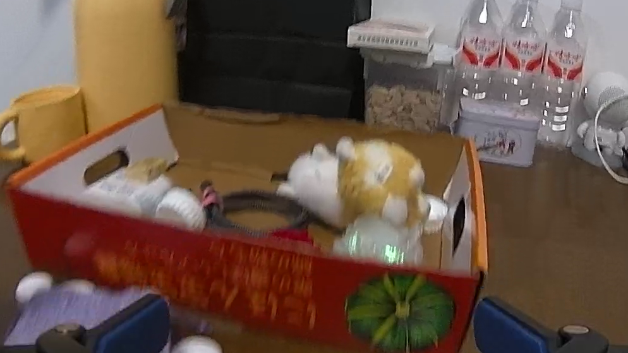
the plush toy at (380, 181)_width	0.056 metres
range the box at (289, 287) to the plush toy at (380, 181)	0.091 metres
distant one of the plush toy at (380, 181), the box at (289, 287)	the plush toy
